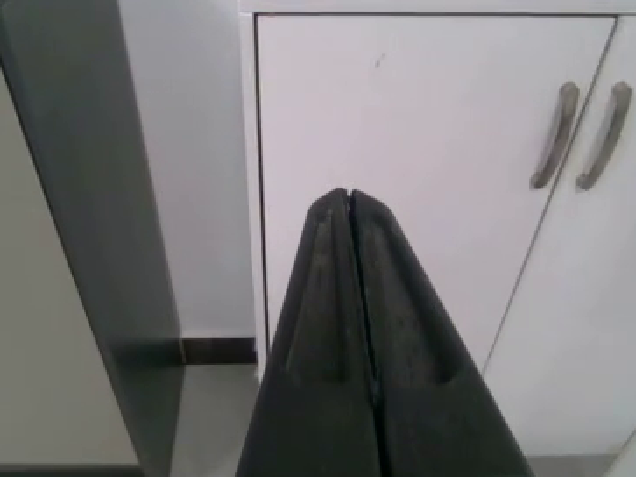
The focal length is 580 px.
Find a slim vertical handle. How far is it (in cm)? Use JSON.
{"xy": [568, 93], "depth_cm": 46.1}
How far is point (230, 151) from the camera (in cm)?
86.2
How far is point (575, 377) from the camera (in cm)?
74.6
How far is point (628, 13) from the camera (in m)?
0.428
